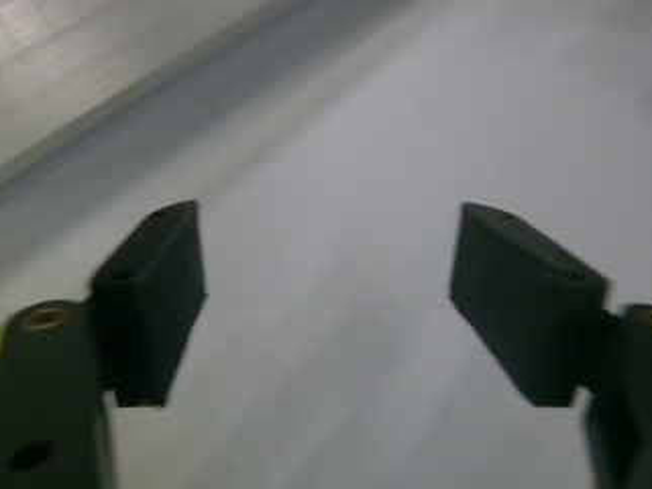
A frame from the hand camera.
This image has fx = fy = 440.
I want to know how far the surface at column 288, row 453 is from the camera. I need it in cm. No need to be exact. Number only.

15

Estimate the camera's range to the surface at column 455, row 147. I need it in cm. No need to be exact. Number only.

21

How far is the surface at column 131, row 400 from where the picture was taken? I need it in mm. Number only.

78

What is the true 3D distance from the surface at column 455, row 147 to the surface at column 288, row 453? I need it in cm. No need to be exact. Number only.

15

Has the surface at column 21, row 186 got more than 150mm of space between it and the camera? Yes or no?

Yes.

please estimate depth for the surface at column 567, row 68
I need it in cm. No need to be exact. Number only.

24

